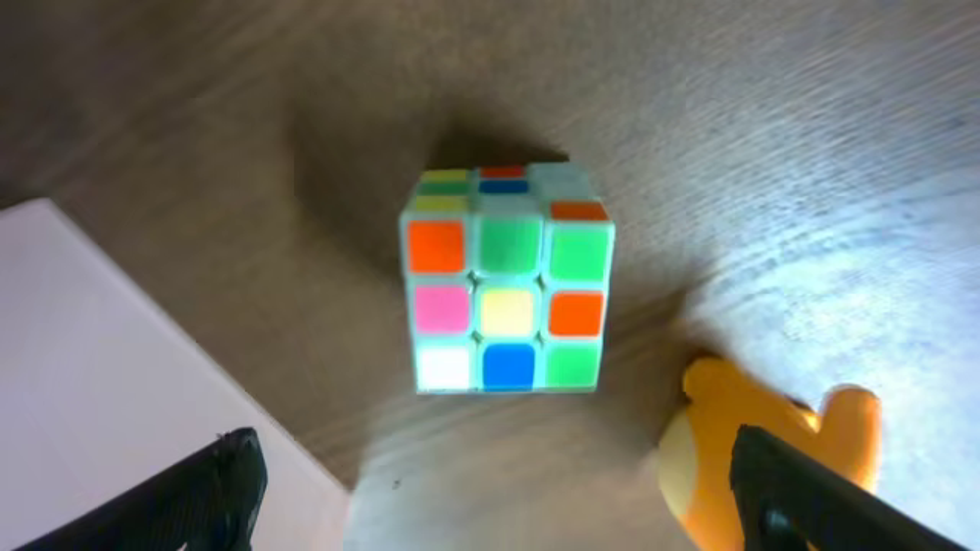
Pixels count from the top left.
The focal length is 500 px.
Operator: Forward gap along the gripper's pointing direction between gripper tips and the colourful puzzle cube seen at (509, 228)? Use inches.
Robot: 2.0 inches
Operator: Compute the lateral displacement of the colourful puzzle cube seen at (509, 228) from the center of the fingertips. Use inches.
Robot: right: 0.2 inches
